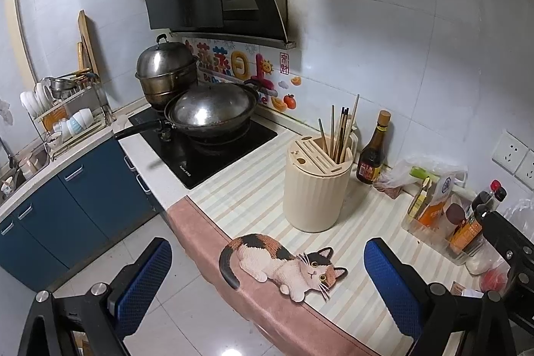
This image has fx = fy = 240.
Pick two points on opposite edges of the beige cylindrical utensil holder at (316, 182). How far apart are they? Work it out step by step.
Actual size ~ 23.7 cm
Edge pixels: (314, 232), (321, 138)
Size in pixels = sqrt((321 - 314)**2 + (232 - 138)**2) = 94 px
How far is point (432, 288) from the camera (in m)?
0.066
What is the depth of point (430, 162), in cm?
56.1
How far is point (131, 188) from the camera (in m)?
1.304
